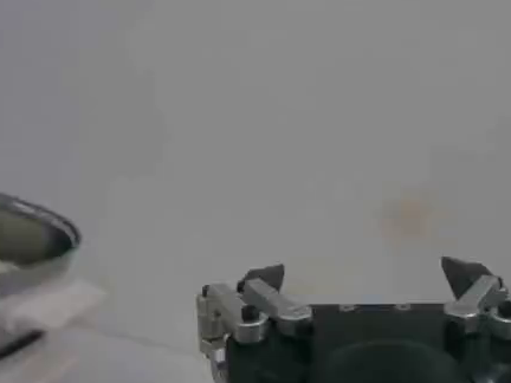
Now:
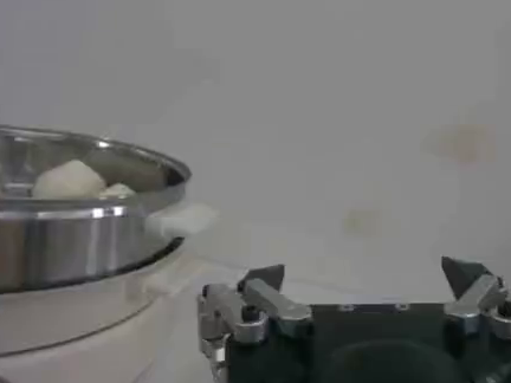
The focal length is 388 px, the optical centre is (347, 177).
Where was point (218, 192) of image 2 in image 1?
[132, 252]
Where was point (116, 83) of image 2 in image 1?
[28, 122]
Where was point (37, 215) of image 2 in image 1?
out of view
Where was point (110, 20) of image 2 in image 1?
[31, 54]
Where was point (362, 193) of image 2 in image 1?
[295, 264]
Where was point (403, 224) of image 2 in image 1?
[337, 300]
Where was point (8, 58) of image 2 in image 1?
out of view
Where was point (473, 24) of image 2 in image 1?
[420, 99]
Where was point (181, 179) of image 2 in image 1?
[69, 245]
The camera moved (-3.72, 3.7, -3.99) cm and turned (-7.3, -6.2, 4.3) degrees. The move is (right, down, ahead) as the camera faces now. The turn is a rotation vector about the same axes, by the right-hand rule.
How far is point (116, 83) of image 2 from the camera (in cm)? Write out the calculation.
In image 1: (28, 122)
Lens distortion: too large to triangulate
Estimated depth ≈ 69.6 cm
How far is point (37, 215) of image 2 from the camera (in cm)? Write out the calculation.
In image 1: out of view, so can't triangulate
Estimated depth ≈ 28.7 cm
